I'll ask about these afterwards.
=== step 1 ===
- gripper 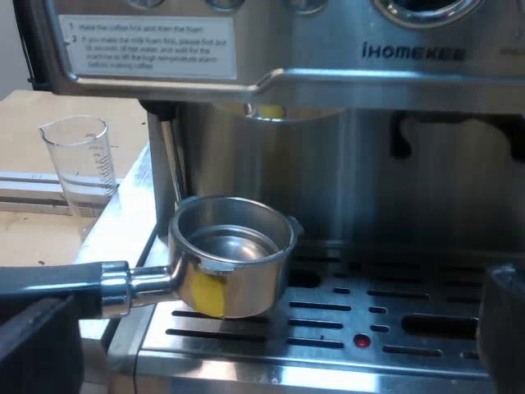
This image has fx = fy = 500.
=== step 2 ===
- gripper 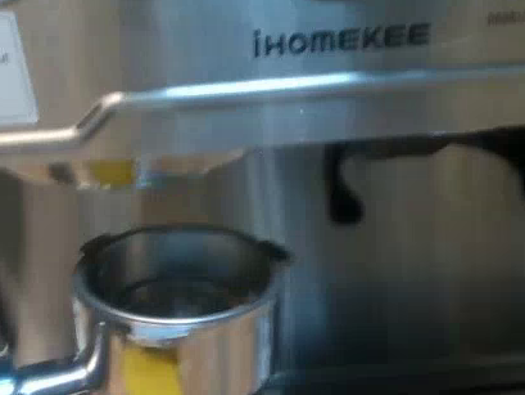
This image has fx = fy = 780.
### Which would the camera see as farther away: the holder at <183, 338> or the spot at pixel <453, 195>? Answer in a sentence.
The spot at pixel <453, 195> is the more distant one.

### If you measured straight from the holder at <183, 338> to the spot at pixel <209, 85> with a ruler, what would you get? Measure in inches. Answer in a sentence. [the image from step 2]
My estimate is 2.7 inches.

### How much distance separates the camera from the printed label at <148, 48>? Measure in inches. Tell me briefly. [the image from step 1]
Maybe 8.0 inches.

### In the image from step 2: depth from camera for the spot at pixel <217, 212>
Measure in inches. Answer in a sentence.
Its depth is about 12.8 inches.

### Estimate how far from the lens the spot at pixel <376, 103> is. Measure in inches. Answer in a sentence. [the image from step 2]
The camera is 7.3 inches from the spot at pixel <376, 103>.

